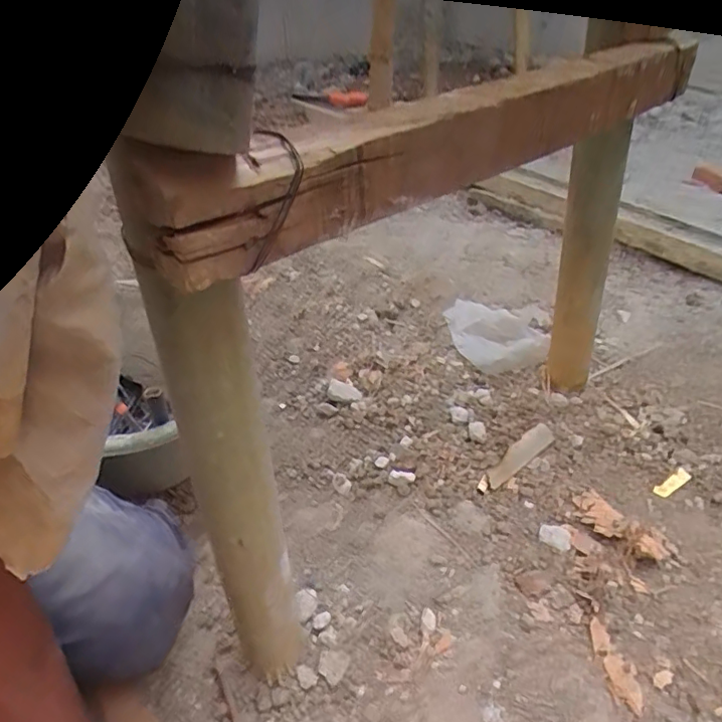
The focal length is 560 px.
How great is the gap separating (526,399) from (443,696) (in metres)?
0.41

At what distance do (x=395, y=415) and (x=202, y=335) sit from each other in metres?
0.47

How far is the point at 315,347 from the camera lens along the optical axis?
900 millimetres

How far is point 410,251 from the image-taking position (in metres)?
1.10

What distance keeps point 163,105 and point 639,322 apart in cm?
91.9

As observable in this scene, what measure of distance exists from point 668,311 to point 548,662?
0.68 m

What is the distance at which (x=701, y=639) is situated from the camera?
1.751 ft

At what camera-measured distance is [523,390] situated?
81.0 cm

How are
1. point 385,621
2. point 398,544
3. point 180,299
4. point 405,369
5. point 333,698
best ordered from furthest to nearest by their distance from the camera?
point 405,369 > point 398,544 > point 385,621 > point 333,698 > point 180,299

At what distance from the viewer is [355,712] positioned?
49.0cm

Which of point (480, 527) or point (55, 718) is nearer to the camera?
point (55, 718)

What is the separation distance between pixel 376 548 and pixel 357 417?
0.19m

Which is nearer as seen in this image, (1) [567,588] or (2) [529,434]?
(1) [567,588]

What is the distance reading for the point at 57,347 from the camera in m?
0.23

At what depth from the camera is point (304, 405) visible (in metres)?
0.78

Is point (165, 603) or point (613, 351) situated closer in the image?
point (165, 603)

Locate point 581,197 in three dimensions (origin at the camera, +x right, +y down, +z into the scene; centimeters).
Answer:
(25.4, -18.8, 64.7)

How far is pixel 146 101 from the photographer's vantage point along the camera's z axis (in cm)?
22.3

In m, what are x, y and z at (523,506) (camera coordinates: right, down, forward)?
(0.189, 0.169, 0.654)

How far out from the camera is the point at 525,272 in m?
1.05

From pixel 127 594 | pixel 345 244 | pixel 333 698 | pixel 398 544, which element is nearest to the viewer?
pixel 127 594

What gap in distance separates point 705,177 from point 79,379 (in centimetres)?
163.8

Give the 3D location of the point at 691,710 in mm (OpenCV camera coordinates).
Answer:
(286, 302, 487)
